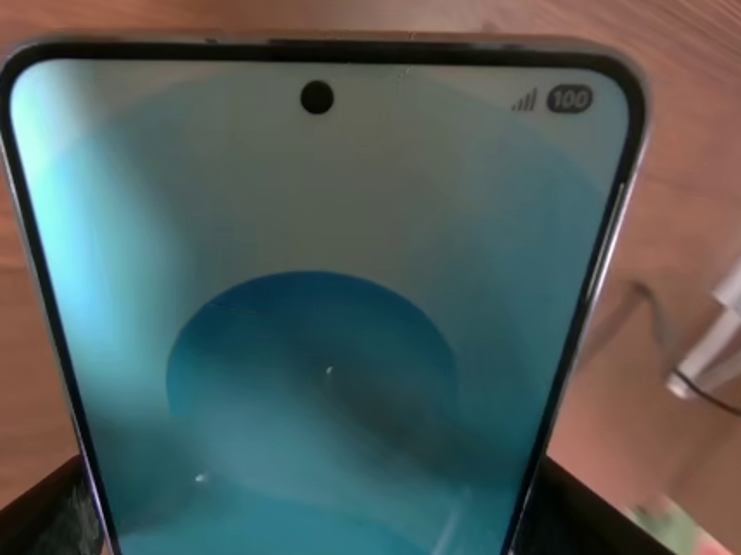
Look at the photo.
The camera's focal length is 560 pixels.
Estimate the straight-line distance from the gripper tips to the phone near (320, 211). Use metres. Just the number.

0.053

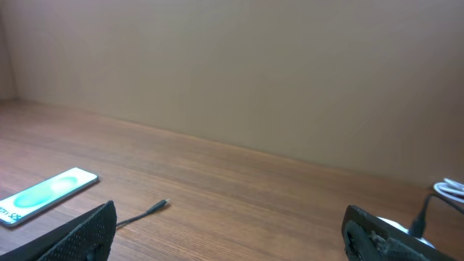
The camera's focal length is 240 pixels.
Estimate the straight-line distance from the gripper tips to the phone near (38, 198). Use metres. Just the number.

0.421

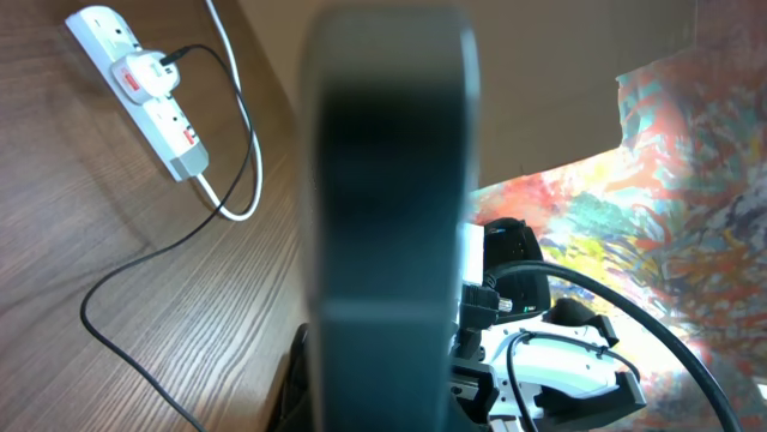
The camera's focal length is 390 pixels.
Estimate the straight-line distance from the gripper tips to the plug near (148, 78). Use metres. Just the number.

0.447

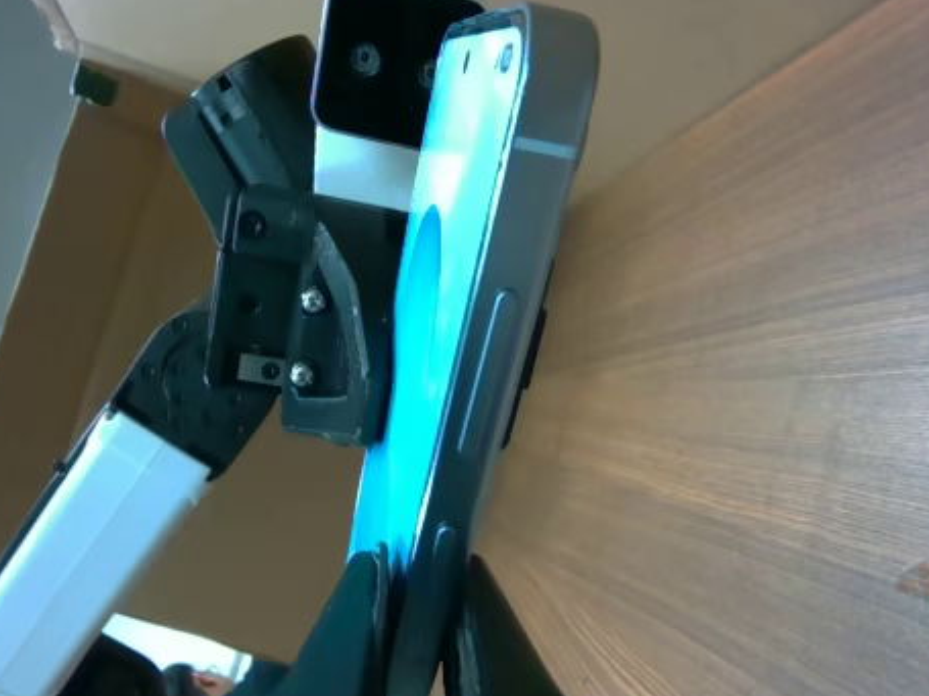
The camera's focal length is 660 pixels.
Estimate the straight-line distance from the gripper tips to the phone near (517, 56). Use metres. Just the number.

0.071

